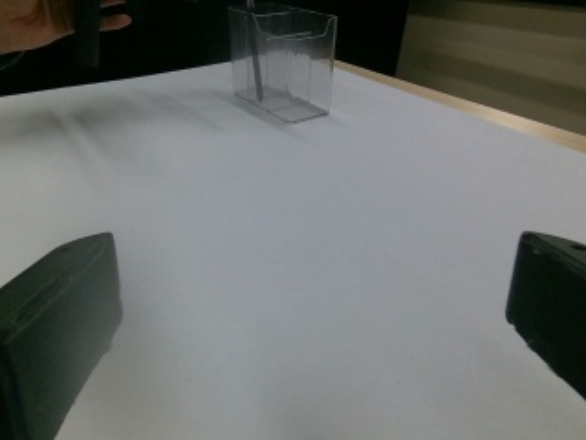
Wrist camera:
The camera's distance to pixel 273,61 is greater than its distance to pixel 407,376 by 22.2 centimeters.
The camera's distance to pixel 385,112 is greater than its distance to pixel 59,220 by 17.3 centimeters.
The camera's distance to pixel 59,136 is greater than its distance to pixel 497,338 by 19.4 centimeters.
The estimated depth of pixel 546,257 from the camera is 7.5 centimeters.
